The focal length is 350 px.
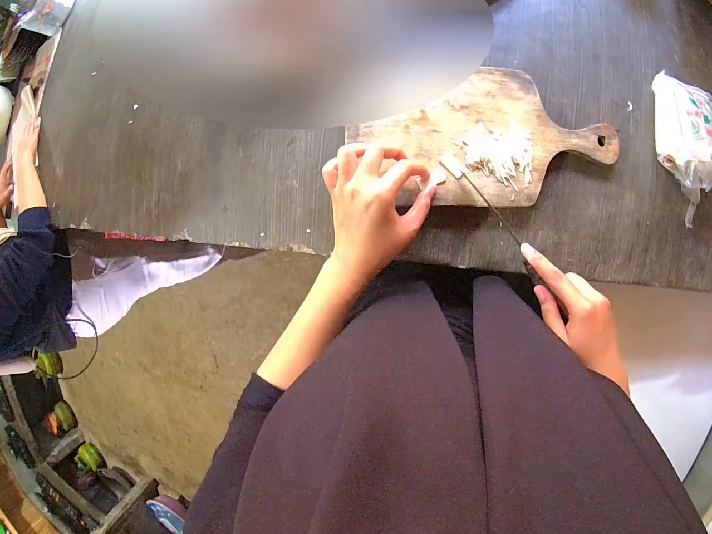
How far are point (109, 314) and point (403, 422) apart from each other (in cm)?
96.4

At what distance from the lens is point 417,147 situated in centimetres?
34.7

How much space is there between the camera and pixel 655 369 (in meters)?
0.462

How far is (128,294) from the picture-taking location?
34.35 inches

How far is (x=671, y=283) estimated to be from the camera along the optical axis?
0.317 metres

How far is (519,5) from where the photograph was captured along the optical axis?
0.996ft

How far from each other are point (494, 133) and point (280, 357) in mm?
332

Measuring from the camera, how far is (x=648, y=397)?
0.451m

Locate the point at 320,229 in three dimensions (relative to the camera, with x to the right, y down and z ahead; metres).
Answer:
(-0.042, -0.043, 0.397)

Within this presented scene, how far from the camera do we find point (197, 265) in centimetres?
126.6

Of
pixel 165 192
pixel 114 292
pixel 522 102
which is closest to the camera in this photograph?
pixel 522 102

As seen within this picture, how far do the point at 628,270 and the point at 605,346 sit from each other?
0.493 feet

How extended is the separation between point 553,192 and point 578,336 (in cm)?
17.1

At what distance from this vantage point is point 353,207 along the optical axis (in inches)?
12.35

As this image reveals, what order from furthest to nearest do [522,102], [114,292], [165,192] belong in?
[114,292] > [165,192] > [522,102]

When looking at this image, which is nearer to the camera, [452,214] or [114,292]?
[452,214]

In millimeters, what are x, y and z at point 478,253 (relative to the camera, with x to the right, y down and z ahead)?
(135, -15, 366)

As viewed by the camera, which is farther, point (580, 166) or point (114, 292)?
point (114, 292)

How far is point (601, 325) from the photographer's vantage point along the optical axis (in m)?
0.251

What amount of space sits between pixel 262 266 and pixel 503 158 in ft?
4.214

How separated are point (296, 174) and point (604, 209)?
371mm

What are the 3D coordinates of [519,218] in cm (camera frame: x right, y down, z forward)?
(18.0, -5.5, 35.0)
